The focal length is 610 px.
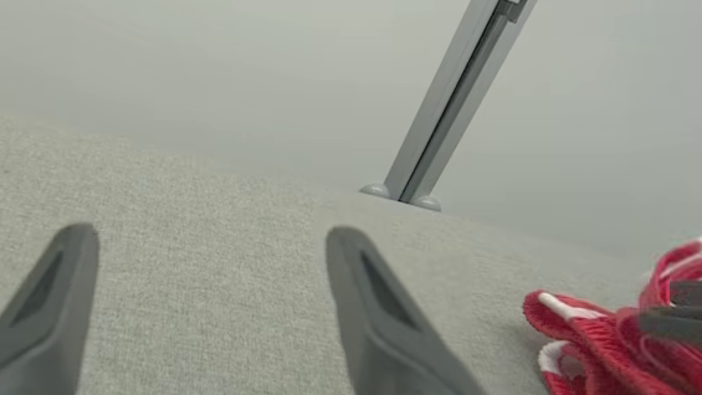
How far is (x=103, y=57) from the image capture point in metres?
0.647

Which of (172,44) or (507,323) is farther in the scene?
(172,44)

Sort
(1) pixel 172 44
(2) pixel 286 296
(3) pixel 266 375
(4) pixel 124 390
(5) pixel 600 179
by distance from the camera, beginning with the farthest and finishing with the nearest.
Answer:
(5) pixel 600 179 > (1) pixel 172 44 > (2) pixel 286 296 > (3) pixel 266 375 > (4) pixel 124 390

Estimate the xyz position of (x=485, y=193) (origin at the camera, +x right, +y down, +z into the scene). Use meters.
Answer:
(0.166, -0.006, 0.817)

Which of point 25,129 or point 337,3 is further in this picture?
point 337,3

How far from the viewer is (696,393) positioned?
0.860ft

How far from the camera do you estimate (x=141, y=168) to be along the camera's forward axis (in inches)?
14.75

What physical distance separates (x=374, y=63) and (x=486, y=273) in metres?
0.363

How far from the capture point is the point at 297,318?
0.951 ft

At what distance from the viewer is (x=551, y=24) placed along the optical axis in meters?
0.717

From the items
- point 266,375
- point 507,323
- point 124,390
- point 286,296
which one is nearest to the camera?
point 124,390

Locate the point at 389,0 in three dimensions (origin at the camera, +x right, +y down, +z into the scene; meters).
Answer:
(0.040, -0.211, 0.672)

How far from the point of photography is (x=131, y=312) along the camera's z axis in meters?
0.253

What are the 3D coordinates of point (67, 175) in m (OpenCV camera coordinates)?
(-0.162, -0.013, 0.331)

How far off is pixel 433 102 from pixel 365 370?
67.5 cm

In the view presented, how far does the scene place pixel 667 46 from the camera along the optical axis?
0.750 metres

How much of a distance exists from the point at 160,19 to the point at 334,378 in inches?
19.74

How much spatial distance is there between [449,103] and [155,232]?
512 millimetres

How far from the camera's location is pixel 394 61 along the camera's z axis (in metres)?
0.708

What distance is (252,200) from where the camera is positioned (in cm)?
38.5

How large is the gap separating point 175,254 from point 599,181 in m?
0.663

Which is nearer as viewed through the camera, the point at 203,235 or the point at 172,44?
the point at 203,235

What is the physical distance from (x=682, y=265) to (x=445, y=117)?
49.4 cm
